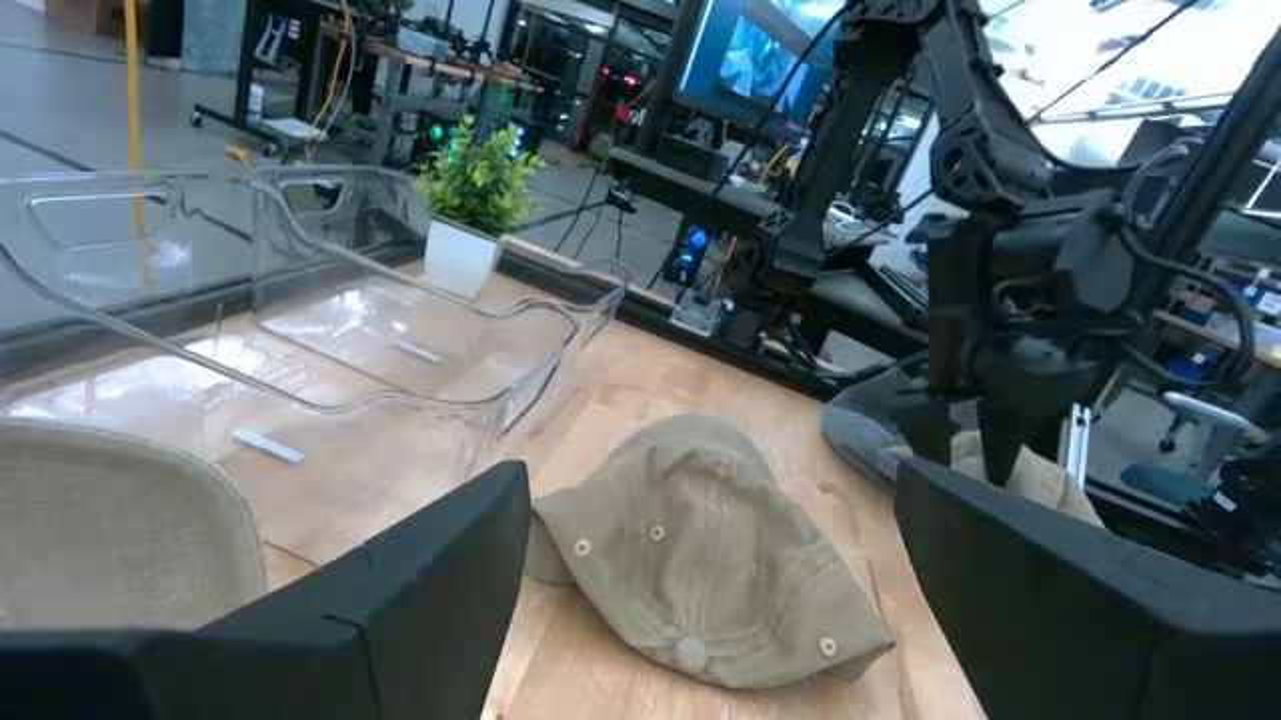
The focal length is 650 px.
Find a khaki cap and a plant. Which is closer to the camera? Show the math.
Khaki cap: pixel (699, 551), depth ≈ 32.0 cm
Plant: pixel (475, 201), depth ≈ 63.7 cm
Compare the depths: 32.0 < 63.7
Closer to the camera: khaki cap
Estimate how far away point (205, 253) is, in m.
0.43
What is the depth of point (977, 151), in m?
0.46
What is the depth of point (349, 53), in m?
4.21
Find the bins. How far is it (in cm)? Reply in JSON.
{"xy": [301, 301], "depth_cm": 48.6}
